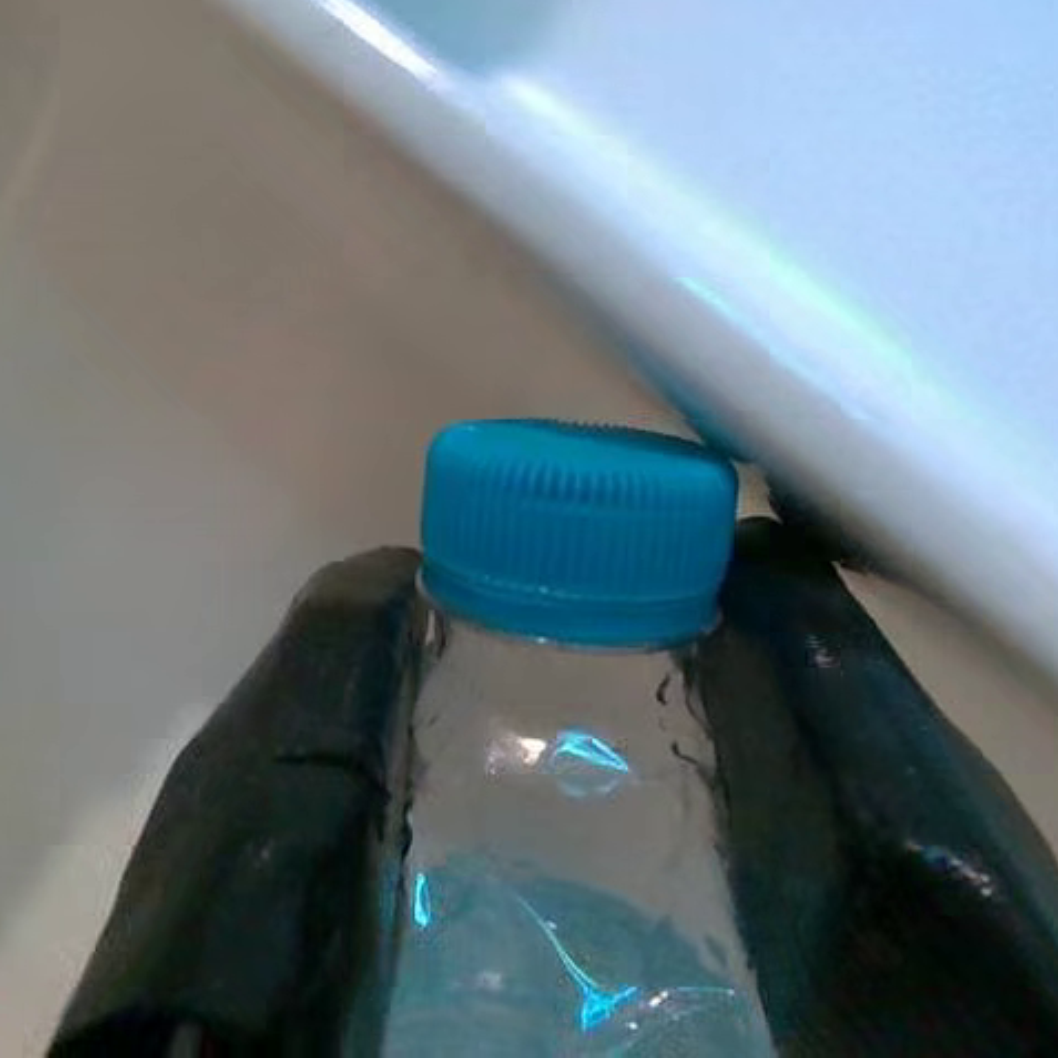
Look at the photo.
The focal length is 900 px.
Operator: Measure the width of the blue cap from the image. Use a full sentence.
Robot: A grasp on the blue cap requires a jaw opening of about 19 mm.
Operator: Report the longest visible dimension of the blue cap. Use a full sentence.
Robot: Based on the photo, the length of the blue cap is estimated at 27 mm.
